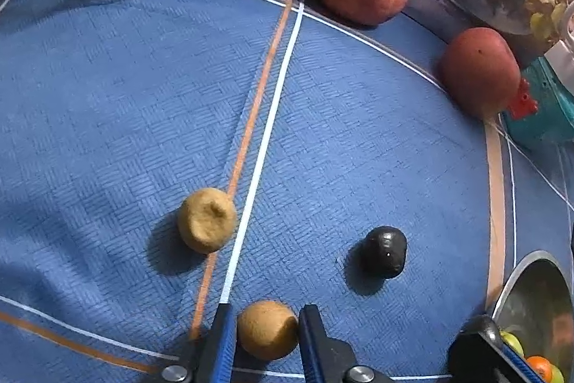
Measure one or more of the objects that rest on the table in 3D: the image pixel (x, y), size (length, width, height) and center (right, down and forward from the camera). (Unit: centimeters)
black olive: [384, 249]; [2.5, 2.1, 1.9]; [4.8, 3.1, 15.9] cm

